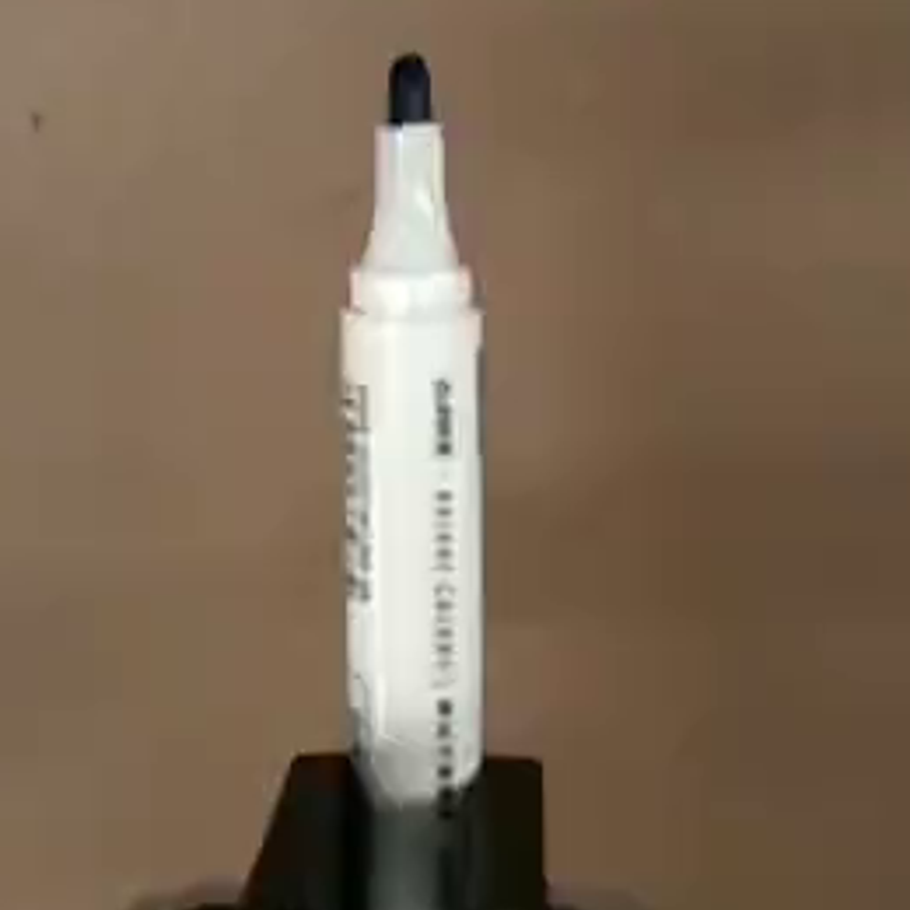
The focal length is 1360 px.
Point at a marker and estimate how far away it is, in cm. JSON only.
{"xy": [411, 320], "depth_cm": 13.5}
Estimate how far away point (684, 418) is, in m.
0.249
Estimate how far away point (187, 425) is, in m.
0.250
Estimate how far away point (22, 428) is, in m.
0.250
